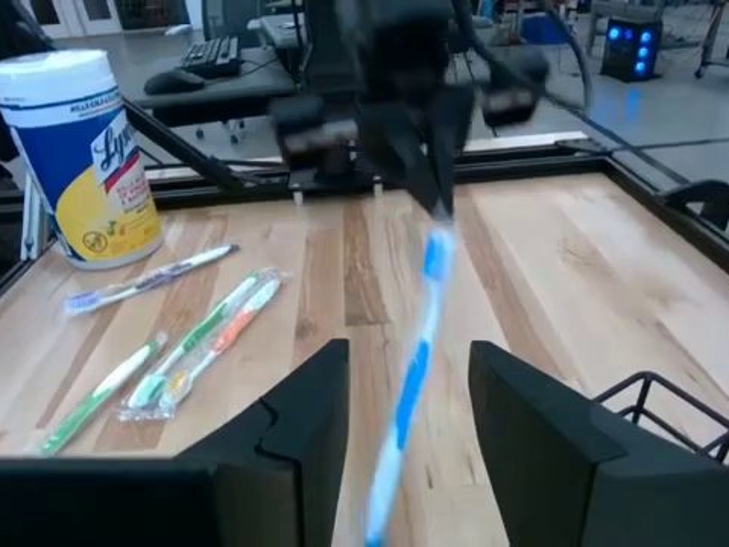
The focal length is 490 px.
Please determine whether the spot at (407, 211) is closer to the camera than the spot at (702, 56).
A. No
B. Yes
B
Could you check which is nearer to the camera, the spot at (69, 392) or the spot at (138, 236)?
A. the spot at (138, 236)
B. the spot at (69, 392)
B
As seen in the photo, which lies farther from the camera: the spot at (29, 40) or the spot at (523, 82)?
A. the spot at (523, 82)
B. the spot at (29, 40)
B
